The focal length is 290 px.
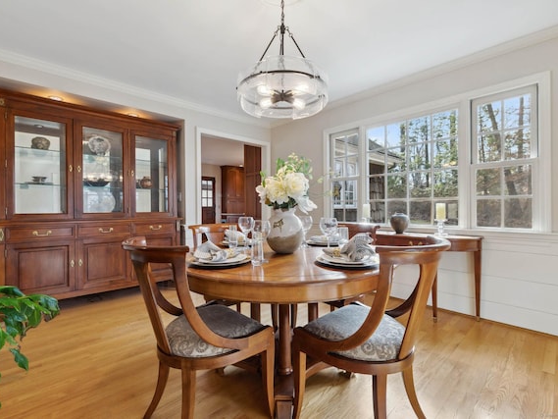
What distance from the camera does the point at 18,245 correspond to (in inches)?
108

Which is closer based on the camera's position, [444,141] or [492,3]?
[492,3]

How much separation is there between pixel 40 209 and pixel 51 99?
1106mm

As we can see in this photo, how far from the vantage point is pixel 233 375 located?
6.11 feet

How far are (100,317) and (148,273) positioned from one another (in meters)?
2.13

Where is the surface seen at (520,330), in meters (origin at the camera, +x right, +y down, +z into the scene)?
(2.06, 1.03, 2.52)

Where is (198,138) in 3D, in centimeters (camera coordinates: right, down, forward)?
(-112, -98, 407)

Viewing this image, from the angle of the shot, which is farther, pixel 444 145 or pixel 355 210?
pixel 355 210

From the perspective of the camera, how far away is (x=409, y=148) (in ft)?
11.1

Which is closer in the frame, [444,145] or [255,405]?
[255,405]

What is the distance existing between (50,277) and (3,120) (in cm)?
154

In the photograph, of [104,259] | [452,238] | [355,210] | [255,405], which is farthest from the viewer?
[355,210]

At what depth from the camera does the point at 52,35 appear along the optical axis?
2.43m

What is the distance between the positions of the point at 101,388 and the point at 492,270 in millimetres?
3203

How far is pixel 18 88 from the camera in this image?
2943mm

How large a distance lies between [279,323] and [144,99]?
3.25 m

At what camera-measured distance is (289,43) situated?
2563 mm

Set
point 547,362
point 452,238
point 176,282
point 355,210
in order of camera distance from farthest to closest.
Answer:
point 355,210, point 452,238, point 547,362, point 176,282

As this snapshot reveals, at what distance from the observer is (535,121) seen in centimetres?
256

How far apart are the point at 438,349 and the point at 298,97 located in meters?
2.14

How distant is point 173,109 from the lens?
3.86 meters

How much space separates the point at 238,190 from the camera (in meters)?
9.61

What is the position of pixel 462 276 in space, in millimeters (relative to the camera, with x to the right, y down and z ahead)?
(1813, 660, 2916)
